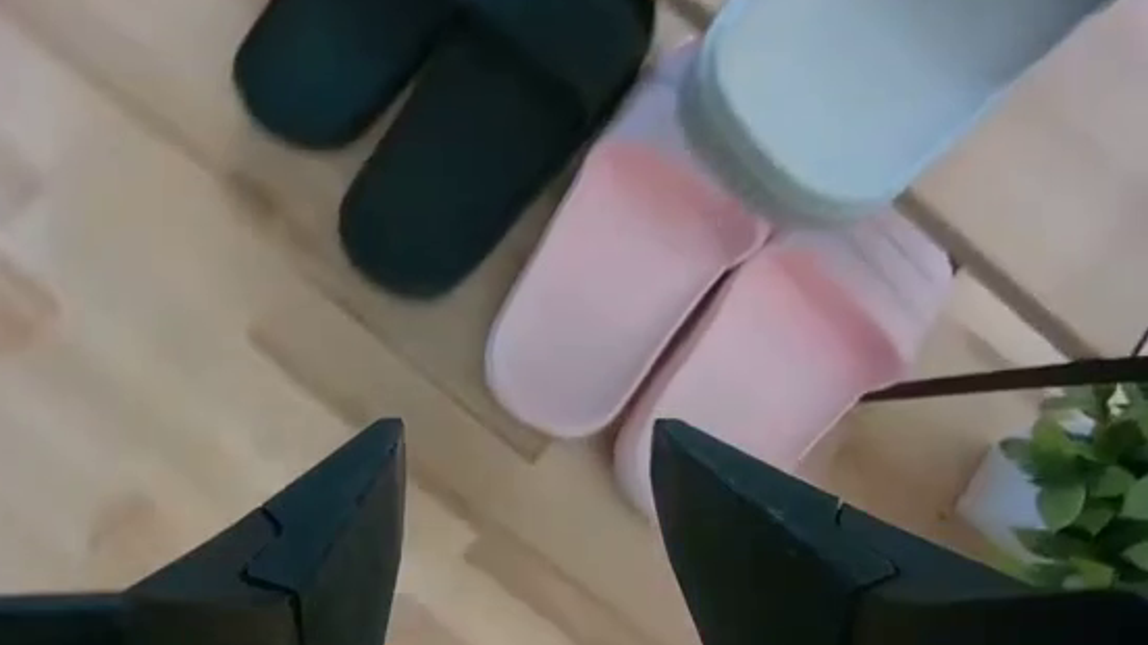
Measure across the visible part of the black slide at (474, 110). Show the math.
Physical span ≈ 8.5 cm
Edges: (423, 74), (559, 170)
Span in pixels = √((559 − 423)² + (170 − 74)²) = 166 px
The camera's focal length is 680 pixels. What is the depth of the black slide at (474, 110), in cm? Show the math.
Distance from the camera = focal length × physical span / span in pixels = 680 × 8.5 / 166 = 34.8 cm
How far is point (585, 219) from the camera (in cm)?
34.5
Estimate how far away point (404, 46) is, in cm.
34.8
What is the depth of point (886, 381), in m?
0.347
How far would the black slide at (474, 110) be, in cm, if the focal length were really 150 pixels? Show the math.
Distance from the camera = focal length × physical span / span in pixels = 150 × 8.5 / 166 = 7.7 cm
